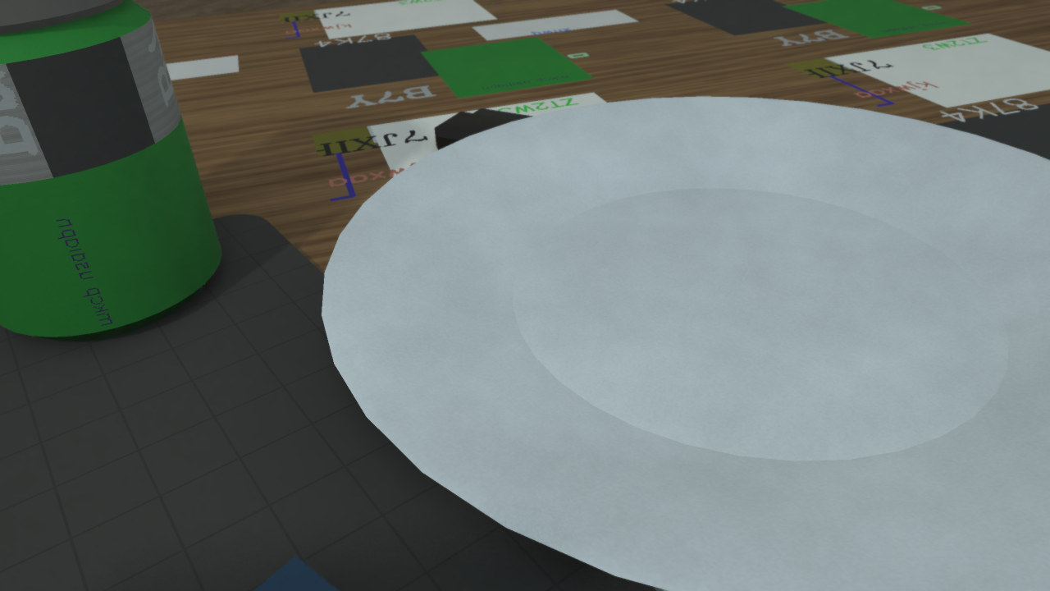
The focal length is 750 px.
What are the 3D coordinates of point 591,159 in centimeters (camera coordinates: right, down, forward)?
(2.4, -5.0, 27.3)

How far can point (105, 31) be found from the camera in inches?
6.84

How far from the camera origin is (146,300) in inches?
7.89

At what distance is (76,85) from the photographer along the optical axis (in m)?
0.170

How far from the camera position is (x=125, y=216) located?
0.618ft

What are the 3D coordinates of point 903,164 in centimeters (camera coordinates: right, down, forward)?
(13.0, -4.5, 25.6)

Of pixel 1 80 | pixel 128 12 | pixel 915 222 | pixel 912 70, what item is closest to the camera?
pixel 1 80

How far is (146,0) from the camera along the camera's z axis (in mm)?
2997

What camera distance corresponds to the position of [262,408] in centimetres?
17.9

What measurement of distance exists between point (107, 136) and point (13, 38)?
0.027 m

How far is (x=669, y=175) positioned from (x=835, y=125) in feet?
0.214

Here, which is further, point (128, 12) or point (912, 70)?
point (912, 70)

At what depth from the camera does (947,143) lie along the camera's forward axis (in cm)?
25.6

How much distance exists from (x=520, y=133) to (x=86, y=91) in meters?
0.145

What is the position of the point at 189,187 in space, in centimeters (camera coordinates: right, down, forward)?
(-9.3, -3.0, 20.7)

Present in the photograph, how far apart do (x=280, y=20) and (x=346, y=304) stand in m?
0.398

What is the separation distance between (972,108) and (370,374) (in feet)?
1.003

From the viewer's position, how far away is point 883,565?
121mm

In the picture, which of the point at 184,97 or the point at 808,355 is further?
the point at 184,97

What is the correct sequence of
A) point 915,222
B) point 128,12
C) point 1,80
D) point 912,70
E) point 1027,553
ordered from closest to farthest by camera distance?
point 1027,553
point 1,80
point 128,12
point 915,222
point 912,70

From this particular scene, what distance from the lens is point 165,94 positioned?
19.5 centimetres

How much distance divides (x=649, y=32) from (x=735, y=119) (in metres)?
0.193

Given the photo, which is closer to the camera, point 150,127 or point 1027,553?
point 1027,553
